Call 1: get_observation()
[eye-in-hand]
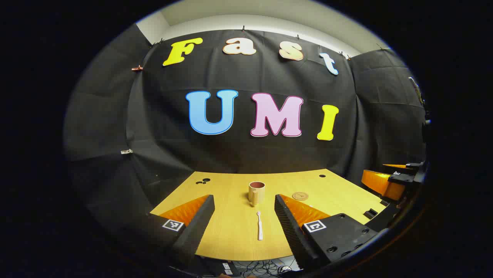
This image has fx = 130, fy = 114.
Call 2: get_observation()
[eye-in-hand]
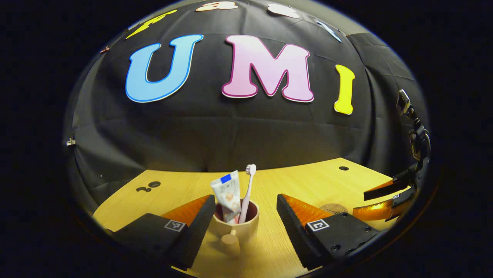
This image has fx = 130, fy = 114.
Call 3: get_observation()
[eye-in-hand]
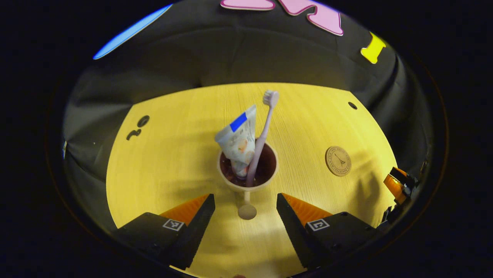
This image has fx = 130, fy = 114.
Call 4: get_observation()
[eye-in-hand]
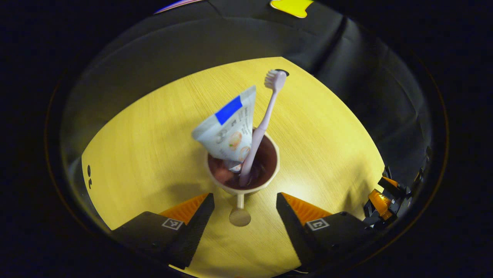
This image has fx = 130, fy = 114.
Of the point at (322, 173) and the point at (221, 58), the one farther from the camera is the point at (221, 58).
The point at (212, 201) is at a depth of 137 millimetres.
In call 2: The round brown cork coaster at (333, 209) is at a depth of 215 millimetres.
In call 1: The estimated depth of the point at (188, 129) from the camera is 739 millimetres.
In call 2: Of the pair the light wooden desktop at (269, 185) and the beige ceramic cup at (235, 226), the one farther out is the light wooden desktop.
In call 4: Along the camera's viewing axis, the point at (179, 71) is 262 millimetres out.
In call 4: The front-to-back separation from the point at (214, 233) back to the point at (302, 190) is 44 millimetres.
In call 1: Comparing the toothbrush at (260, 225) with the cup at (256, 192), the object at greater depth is the cup.
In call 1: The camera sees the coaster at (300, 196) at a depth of 544 millimetres.
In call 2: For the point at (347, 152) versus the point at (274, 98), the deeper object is the point at (347, 152).
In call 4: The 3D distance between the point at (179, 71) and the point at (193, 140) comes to 248 millimetres.
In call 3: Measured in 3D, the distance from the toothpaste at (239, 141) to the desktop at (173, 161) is 206 millimetres.
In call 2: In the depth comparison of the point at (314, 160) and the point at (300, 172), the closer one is the point at (300, 172).
